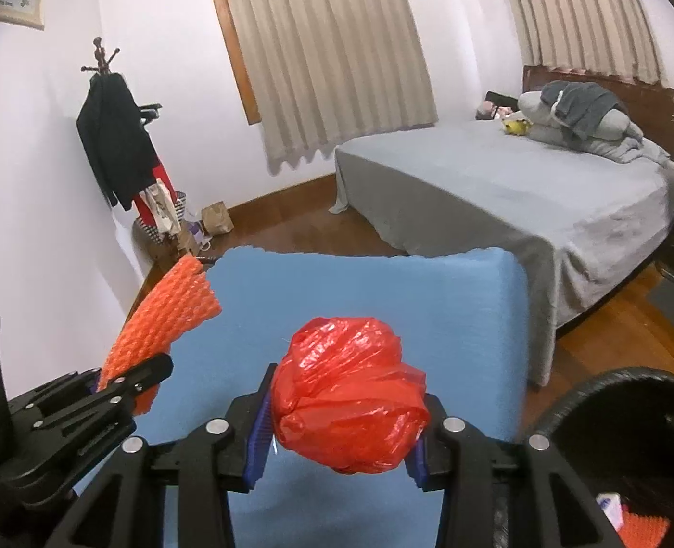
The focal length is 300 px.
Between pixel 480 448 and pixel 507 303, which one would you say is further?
pixel 507 303

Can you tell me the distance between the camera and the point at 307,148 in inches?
90.97

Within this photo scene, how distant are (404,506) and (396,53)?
9.499ft

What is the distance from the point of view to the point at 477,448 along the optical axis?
0.061 meters

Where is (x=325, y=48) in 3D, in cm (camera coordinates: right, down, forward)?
(-8.9, -185.9, 190.3)

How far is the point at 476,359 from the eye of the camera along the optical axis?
0.925 feet

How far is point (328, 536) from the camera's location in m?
0.166

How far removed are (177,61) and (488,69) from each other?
3048 mm

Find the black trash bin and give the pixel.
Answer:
(623, 389)

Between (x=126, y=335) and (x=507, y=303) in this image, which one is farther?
(x=507, y=303)

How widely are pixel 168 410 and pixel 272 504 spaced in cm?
20.2

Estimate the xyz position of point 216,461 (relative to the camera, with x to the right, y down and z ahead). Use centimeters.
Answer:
(-3.1, 4.8, 6.0)

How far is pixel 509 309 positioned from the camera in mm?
341

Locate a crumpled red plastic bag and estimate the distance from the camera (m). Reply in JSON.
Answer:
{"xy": [351, 397], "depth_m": 0.085}

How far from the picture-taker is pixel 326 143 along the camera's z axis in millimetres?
2357

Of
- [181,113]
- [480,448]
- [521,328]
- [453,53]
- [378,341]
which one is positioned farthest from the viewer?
[453,53]

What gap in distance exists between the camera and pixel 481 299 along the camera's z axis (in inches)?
14.00

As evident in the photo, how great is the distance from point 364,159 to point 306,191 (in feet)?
3.456

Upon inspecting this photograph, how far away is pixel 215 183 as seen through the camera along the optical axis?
2.275 meters
